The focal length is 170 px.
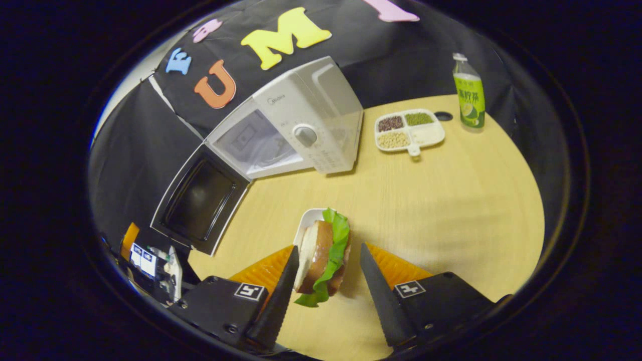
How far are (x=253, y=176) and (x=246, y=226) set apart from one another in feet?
0.66

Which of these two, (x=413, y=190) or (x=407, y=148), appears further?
(x=407, y=148)

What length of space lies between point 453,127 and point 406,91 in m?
0.34

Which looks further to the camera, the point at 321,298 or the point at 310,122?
the point at 310,122

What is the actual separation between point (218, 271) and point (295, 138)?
466 millimetres

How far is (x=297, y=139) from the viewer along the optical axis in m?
0.27

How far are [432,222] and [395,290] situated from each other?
173mm

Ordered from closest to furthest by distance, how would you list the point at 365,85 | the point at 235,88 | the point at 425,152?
the point at 425,152 → the point at 365,85 → the point at 235,88

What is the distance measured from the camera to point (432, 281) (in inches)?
2.39

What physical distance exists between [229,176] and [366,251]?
1.617 ft

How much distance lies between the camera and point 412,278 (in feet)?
0.25

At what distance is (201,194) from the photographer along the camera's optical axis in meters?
0.40

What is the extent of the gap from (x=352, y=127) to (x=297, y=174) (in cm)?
20.2

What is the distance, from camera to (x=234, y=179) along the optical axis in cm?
48.1

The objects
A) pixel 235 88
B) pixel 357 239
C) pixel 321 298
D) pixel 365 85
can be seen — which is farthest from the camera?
pixel 235 88

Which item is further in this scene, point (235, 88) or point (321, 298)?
point (235, 88)

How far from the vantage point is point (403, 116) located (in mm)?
324

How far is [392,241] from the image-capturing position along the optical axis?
0.668 ft

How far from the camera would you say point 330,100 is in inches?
10.27

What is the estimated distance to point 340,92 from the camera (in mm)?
311

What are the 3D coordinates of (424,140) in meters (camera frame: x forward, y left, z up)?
(0.273, -0.208, 0.103)

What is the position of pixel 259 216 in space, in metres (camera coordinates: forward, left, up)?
(0.395, 0.169, -0.096)

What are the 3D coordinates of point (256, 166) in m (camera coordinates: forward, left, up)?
(0.512, 0.228, 0.068)
